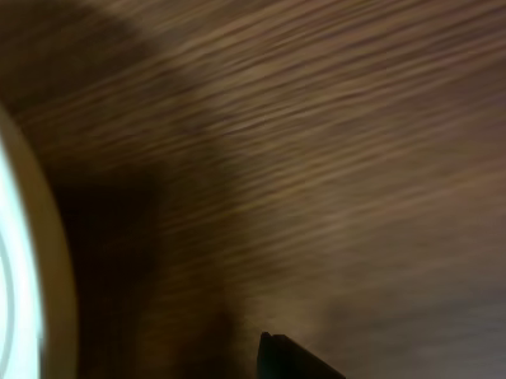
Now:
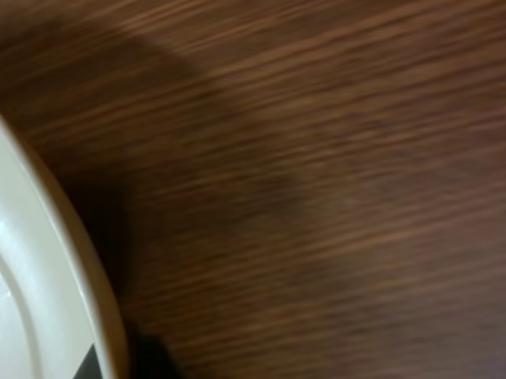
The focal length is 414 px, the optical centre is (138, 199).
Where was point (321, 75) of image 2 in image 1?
[186, 78]
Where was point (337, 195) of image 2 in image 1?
[200, 176]
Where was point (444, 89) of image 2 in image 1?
[279, 84]
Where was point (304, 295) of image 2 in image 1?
[176, 259]
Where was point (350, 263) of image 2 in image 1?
[210, 231]
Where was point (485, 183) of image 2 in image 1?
[311, 160]
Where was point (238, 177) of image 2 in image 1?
[125, 165]
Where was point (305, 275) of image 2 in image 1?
[177, 242]
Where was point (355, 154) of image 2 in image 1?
[213, 141]
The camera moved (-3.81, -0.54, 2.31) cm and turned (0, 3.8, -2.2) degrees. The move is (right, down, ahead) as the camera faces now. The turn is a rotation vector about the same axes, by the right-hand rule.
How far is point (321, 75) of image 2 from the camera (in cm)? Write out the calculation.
Match in image 1: (186, 78)
Lens distortion: small
With the camera's turn undone = (186, 78) rotated by (0, -3.8, 2.2) degrees = (163, 80)
Disparity in x = 163 − 321 = -158 px
Pixels from centre = 163 − 138 = 25 px
Depth = (focal length × move right − pixels from centre × move ahead) / disparity = (414 × (-3.81) − 25 × 2.31) / (-158) = (-1577.34 − 57.75) / (-158) = -1635.09 / (-158) = 10.3 cm
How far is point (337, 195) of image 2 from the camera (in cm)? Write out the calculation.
Match in image 1: (200, 176)
Lens distortion: small
With the camera's turn undone = (200, 176) rotated by (0, -3.8, 2.2) degrees = (173, 178)
Disparity in x = 173 − 337 = -164 px
Pixels from centre = 173 − 138 = 35 px
Depth = (focal length × move right − pixels from centre × move ahead) / disparity = (414 × (-3.81) − 35 × 2.31) / (-164) = (-1577.34 − 80.85) / (-164) = -1658.19 / (-164) = 10.1 cm
